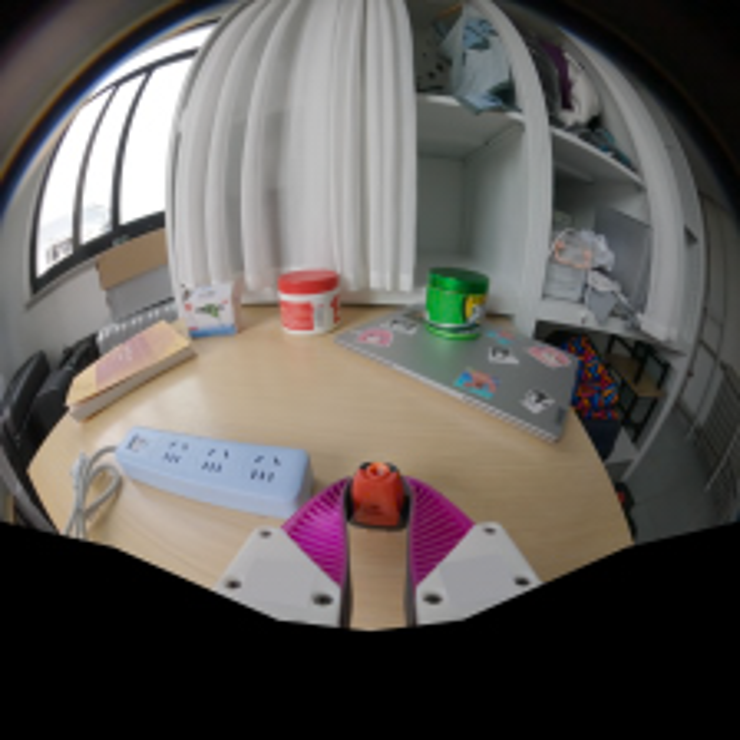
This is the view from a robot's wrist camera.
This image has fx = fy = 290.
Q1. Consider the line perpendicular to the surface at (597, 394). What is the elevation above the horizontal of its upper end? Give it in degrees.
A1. 53°

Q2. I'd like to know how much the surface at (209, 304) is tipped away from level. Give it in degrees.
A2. 82°

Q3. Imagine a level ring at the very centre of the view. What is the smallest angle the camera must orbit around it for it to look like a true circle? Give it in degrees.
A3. 59°

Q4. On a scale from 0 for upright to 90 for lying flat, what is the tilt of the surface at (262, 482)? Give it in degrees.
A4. 87°

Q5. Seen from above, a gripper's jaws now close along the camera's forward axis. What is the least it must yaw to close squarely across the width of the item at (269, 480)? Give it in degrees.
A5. 1°

